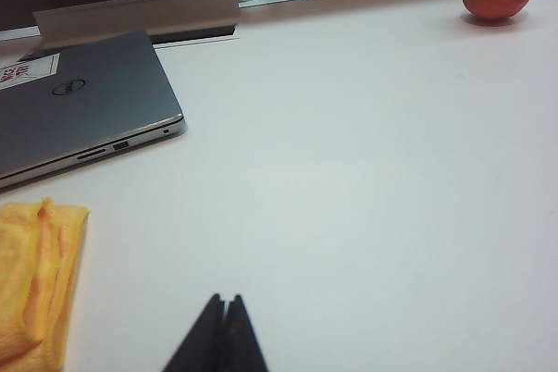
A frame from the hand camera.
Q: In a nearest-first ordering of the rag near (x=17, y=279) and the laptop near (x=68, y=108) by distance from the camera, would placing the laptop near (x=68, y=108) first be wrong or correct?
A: Wrong
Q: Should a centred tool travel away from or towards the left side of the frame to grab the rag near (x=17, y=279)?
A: Towards
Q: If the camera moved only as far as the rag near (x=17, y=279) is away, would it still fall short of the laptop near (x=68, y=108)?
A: Yes
